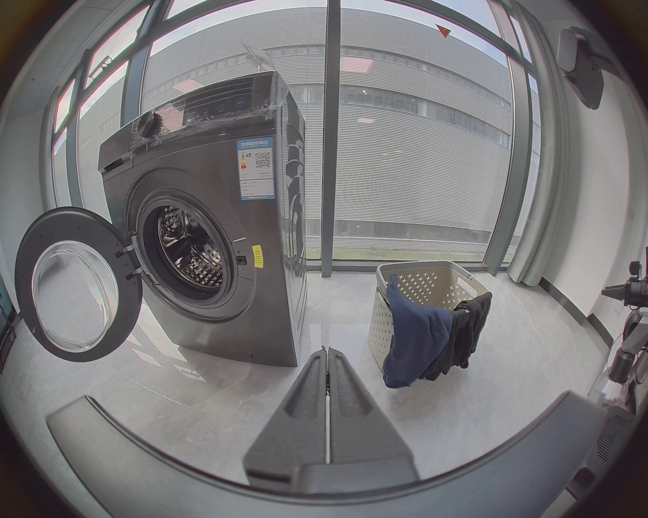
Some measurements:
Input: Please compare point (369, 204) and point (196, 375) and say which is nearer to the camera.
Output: Point (196, 375).
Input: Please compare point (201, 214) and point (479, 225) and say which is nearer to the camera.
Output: Point (201, 214).
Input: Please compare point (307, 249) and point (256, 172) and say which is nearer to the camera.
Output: Point (256, 172).
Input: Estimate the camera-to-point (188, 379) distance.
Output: 483 millimetres.
